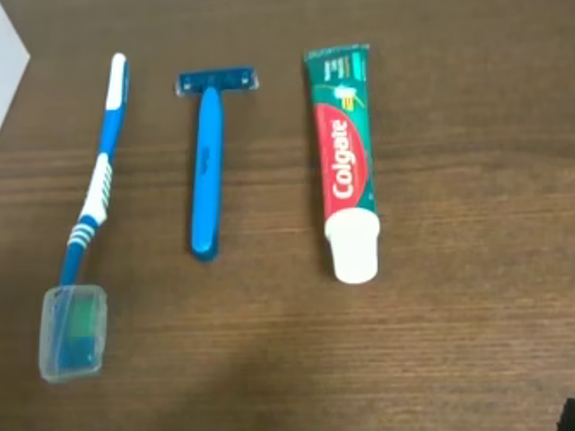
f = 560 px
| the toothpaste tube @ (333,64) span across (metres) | 0.021 |
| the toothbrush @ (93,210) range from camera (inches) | 9.8 |
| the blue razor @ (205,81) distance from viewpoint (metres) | 0.299 |
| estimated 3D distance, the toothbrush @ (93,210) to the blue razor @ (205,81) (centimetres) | 9.7 |
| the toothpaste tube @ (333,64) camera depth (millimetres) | 284 |
